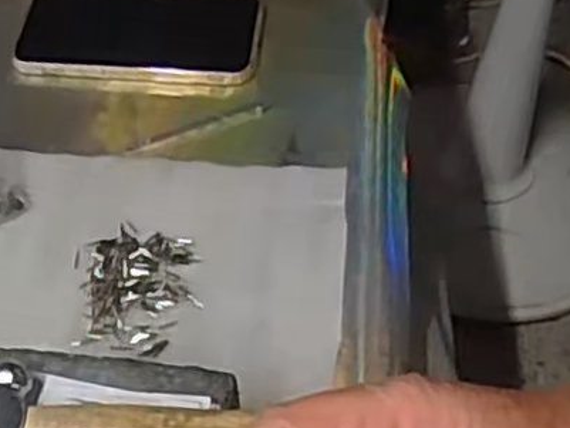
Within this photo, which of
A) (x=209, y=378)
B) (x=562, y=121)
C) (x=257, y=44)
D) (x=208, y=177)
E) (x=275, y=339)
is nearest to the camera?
(x=209, y=378)

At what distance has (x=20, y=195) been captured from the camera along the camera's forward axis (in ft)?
1.588

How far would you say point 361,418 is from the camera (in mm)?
257

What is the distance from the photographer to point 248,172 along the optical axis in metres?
0.501

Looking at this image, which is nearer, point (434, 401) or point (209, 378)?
point (434, 401)

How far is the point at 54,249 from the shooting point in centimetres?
47.1

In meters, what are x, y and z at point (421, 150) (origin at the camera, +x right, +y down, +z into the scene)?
(0.164, -0.078, 1.158)

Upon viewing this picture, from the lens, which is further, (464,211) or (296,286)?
(464,211)

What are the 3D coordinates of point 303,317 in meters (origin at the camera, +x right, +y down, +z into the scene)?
(0.008, 0.049, 0.445)

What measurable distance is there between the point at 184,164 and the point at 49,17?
0.451 ft

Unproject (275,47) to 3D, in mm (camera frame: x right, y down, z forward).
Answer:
(-6, -99, 555)

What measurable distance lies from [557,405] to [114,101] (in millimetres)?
344

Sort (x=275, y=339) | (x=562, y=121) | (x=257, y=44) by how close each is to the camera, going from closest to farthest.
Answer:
1. (x=275, y=339)
2. (x=257, y=44)
3. (x=562, y=121)

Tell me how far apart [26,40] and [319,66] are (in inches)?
6.88

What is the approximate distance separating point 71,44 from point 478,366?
61.3 centimetres

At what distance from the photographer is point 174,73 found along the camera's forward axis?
1.773 feet

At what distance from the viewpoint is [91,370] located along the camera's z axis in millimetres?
360

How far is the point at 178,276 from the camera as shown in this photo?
46.0cm

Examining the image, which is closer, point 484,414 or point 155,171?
point 484,414

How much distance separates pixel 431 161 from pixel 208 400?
826 mm

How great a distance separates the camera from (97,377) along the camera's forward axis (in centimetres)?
35.8

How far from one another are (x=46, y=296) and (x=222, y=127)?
0.142 m

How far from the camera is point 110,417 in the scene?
33.1 cm
